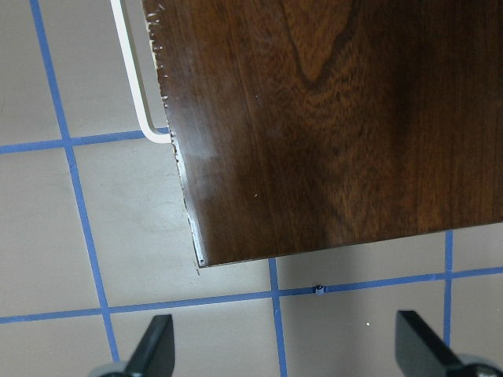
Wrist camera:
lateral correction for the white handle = left
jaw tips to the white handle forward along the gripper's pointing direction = 5.7 inches
